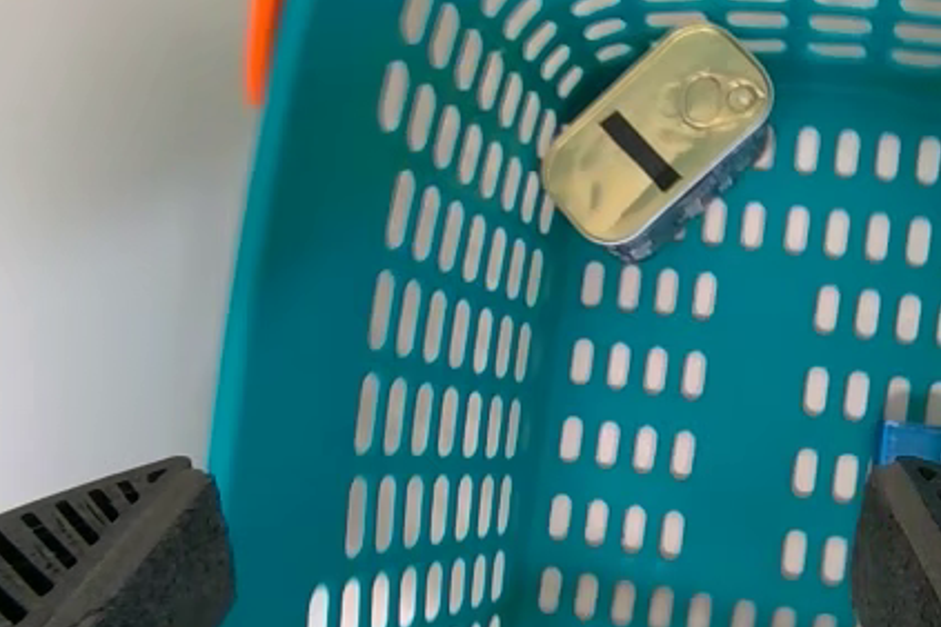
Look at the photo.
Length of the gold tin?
about 0.101 m
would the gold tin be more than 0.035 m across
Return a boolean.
true
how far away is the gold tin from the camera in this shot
about 0.365 m
